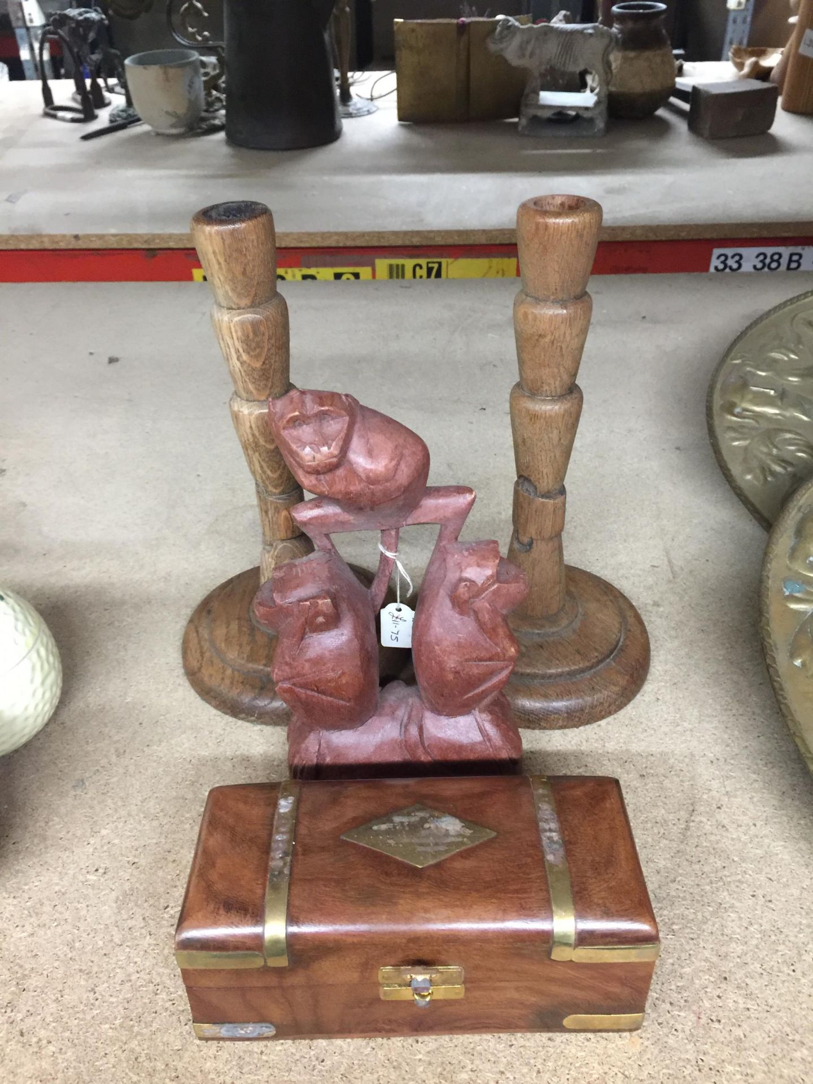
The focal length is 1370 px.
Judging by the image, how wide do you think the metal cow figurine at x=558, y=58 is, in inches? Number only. 5.1
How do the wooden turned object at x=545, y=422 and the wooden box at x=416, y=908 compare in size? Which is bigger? wooden turned object
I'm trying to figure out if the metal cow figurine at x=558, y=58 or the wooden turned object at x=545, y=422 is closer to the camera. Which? wooden turned object
